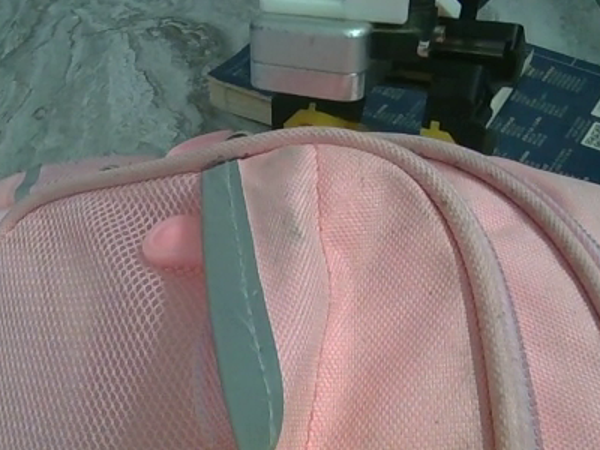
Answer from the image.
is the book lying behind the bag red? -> No, the book's cover is dark blue.
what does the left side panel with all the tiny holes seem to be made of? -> It seems to be made of mesh fabric.
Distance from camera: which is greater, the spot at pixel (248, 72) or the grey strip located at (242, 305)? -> The spot at pixel (248, 72)
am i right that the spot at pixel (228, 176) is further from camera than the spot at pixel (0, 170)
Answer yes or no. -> No
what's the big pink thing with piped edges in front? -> It looks like a pink fabric bag, probably a backpack.
